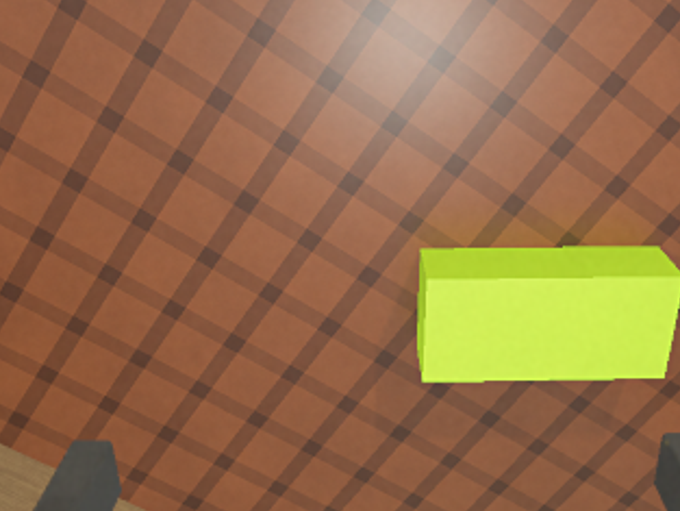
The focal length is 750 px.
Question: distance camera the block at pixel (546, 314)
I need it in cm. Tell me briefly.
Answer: Looks like 36.9 centimeters.

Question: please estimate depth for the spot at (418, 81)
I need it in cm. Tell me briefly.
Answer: About 35.3 centimeters.

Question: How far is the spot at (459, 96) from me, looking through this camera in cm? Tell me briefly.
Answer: 35.6 centimeters from the camera.

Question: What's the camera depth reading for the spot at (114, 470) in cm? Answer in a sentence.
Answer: Its depth is about 12.6 centimeters.

